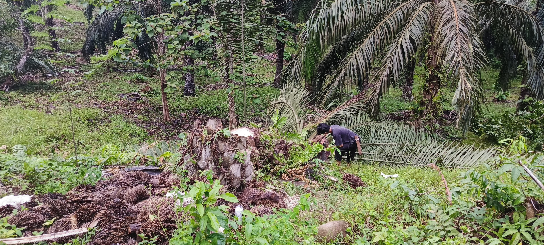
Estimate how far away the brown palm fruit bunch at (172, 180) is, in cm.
325.2
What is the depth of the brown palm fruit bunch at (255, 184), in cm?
355.1
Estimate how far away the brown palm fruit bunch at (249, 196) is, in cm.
323.6
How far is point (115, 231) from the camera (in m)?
2.344
